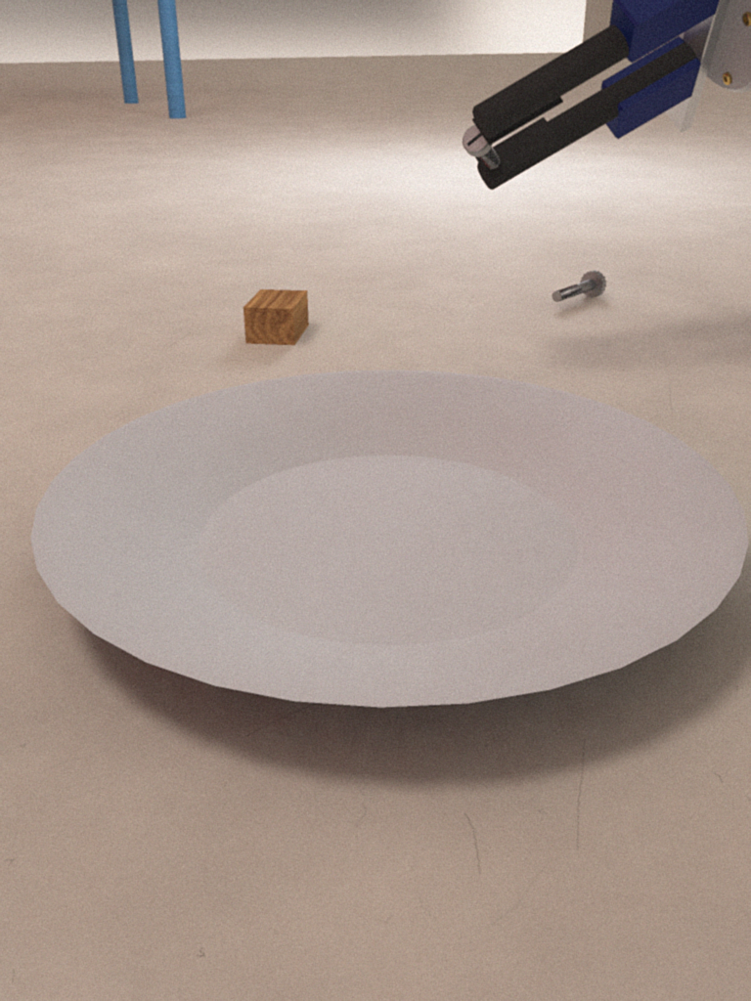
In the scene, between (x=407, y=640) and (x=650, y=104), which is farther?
(x=650, y=104)

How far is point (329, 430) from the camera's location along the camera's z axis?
316 millimetres

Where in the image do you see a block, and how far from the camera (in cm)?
(276, 317), 42.5 cm

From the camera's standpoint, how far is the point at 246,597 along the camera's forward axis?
233 mm

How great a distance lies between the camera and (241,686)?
0.176m

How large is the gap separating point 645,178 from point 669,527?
748mm

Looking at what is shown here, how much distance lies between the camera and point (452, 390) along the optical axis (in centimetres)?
32.8

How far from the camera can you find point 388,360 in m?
0.410

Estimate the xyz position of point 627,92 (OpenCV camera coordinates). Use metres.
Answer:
(0.103, -0.166, 0.372)

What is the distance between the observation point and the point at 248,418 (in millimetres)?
313

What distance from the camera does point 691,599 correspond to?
20.5cm

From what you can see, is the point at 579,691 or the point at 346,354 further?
the point at 346,354

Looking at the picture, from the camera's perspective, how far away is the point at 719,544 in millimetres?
227

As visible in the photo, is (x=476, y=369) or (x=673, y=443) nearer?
(x=673, y=443)

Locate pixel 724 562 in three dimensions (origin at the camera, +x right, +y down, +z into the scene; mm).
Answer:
(83, 15, 217)

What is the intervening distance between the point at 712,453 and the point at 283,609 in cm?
17.4

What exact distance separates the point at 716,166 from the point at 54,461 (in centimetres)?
87.0

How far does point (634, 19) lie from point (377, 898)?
0.307 m
